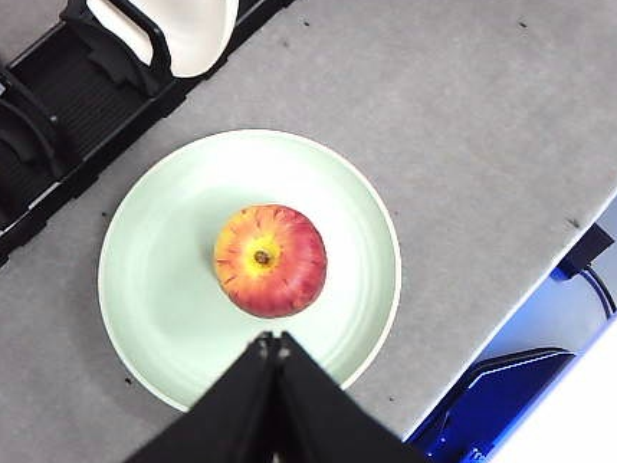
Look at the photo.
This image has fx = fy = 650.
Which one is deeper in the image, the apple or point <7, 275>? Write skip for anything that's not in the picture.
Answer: Point <7, 275> is further away.
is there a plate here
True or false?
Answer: true
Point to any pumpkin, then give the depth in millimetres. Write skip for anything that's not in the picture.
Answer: skip
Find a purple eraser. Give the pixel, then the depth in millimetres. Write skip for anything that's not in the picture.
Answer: skip
